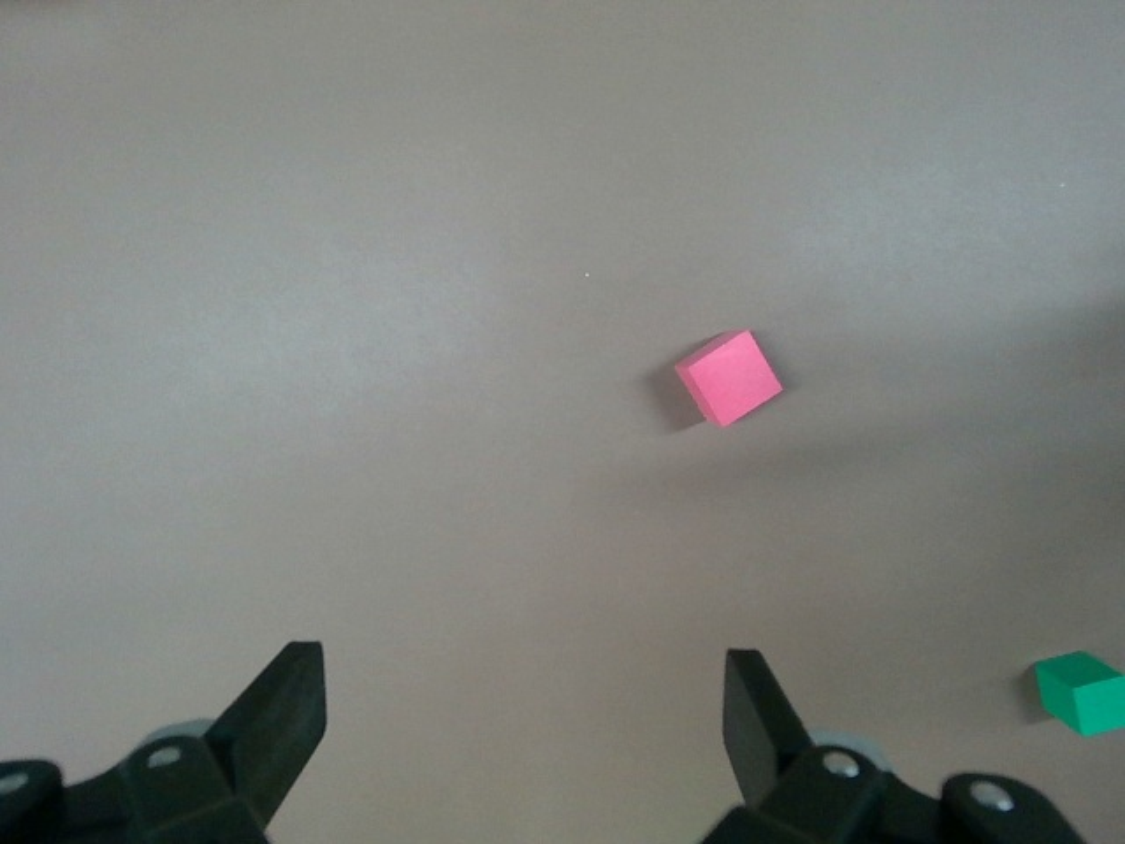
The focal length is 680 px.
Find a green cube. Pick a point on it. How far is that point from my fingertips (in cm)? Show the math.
Where the fingertips would meet: at (525, 687), depth ≈ 16.4 cm
Green cube: at (1081, 688), depth ≈ 61.3 cm
Ahead = object depth - fingertip depth = 61.3 - 16.4 = 44.9 cm
Right of the fingertips ≈ 47.6 cm
Down from the fingertips ≈ 17.2 cm
Total distance = √(ahead² + right² + down²) = √(44.9² + 47.6² + 17.2²) = 67.7 cm
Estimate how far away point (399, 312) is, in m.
0.610
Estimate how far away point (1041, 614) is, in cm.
65.8
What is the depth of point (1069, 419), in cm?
63.4
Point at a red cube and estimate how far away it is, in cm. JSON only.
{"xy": [728, 377], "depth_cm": 56.4}
